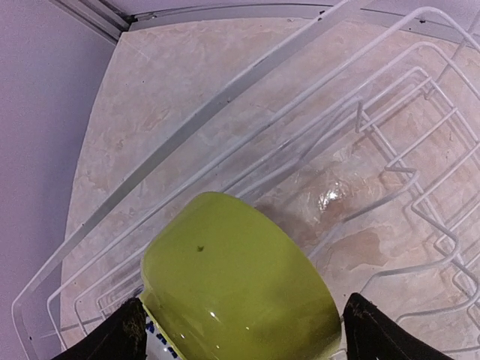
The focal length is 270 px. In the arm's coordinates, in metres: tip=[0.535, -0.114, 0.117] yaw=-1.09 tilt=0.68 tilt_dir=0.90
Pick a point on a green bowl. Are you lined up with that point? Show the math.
Green bowl: at (240, 284)
Spot straight below the gripper: (243, 311)
Offset right in the image ≈ 0.005 m
Offset up in the image ≈ 0.016 m
Image right, in the arm's axes = (cos(yaw), sin(yaw)) = (cos(-1.09), sin(-1.09)) = (0.462, -0.887)
Image up, in the arm's axes = (-sin(yaw), cos(yaw)) = (0.887, 0.462)
Move = offset right × image right + offset up × image up = 0.005 × (0.462, -0.887) + 0.016 × (0.887, 0.462) = (0.017, 0.003) m
Goal = tip + move = (0.535, -0.114) + (0.017, 0.003) = (0.552, -0.111) m
Length of the move = √(0.017² + 0.003²) = 0.017 m
Lined up (within 0.02 m)? 0.017 < 0.02, so yes
